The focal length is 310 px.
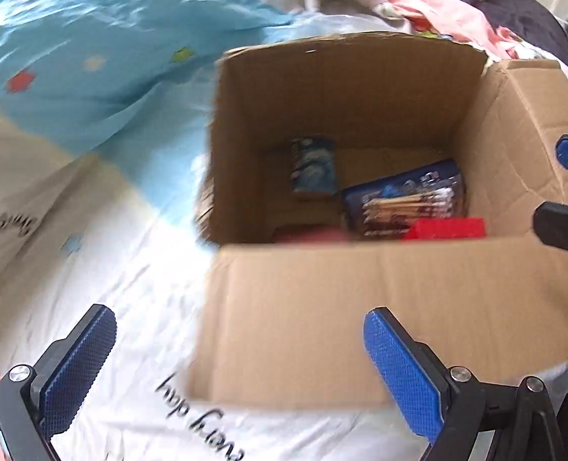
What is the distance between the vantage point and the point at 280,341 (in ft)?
0.38

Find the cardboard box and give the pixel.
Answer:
(352, 320)

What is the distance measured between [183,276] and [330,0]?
51.5 centimetres

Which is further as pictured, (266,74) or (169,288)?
(169,288)

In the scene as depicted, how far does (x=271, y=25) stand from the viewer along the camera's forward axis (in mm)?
394

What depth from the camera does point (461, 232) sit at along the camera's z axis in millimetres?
233

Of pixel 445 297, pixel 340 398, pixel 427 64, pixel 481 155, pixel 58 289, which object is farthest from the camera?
pixel 58 289

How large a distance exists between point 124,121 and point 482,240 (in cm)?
41.1

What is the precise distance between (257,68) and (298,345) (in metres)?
0.21

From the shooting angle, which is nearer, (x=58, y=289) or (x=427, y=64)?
(x=427, y=64)

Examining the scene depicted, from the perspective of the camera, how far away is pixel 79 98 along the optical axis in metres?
0.29

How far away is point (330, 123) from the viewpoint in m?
0.31

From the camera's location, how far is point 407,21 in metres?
0.39

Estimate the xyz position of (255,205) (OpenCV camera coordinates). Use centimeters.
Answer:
(-2.7, -2.3, 29.0)

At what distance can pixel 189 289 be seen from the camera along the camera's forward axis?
11.99 inches

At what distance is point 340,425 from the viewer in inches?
9.98

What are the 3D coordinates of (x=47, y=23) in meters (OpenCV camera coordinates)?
(-0.268, -0.248, 0.222)

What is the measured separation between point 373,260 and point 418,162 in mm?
245
